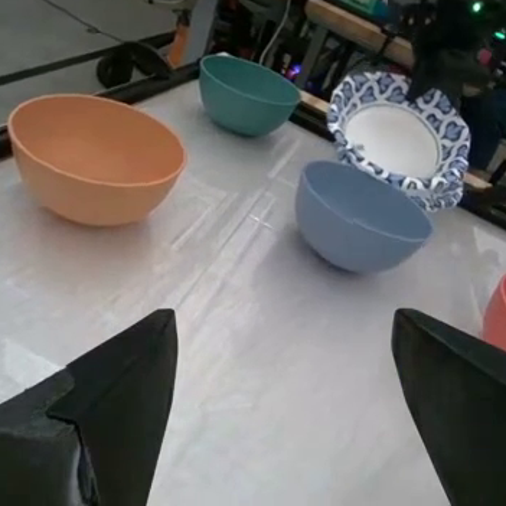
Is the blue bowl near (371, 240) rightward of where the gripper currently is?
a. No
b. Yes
b.
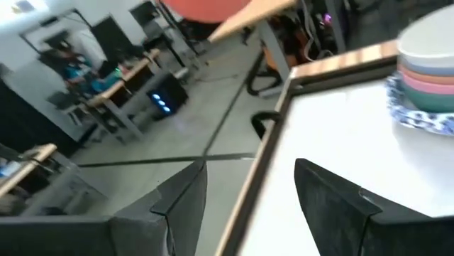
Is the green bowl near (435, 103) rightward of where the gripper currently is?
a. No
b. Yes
b.
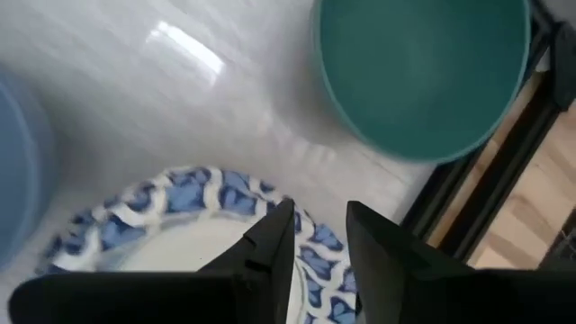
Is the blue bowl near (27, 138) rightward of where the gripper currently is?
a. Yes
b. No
b.
